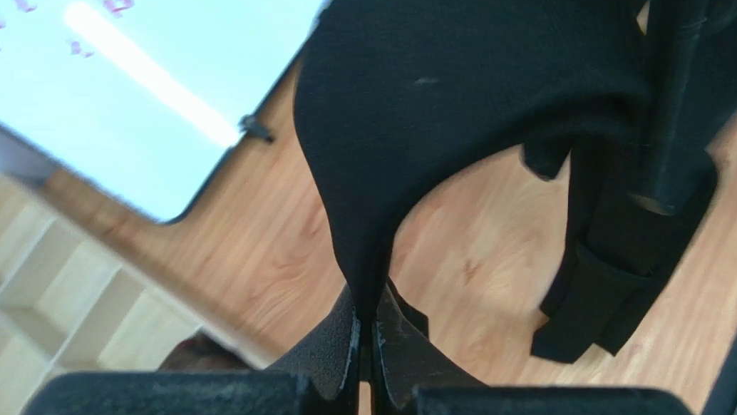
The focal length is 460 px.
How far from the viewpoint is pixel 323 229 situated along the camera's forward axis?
46.2 cm

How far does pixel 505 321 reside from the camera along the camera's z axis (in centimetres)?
39.4

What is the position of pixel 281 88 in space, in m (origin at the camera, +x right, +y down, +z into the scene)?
(-0.098, -0.134, 0.531)

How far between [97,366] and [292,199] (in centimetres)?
26.2

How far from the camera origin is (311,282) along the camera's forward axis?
0.446 metres

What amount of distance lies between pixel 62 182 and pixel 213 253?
9.32 inches

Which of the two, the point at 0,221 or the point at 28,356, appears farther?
the point at 0,221

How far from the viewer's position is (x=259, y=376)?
33mm

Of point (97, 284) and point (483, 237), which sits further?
point (97, 284)

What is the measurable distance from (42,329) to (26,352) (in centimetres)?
3.4

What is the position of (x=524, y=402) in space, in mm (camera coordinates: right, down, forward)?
(11, 14, 32)

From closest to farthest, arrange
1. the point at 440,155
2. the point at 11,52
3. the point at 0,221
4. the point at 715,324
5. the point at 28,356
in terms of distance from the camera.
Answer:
the point at 440,155 → the point at 715,324 → the point at 11,52 → the point at 28,356 → the point at 0,221

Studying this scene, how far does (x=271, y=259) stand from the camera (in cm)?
46.4

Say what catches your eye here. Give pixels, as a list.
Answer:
- fabric [464,95]

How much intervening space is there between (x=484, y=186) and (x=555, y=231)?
0.250 ft

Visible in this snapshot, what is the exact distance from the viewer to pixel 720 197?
0.389 m

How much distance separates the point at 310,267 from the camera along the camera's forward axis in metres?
0.451

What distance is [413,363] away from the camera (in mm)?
81
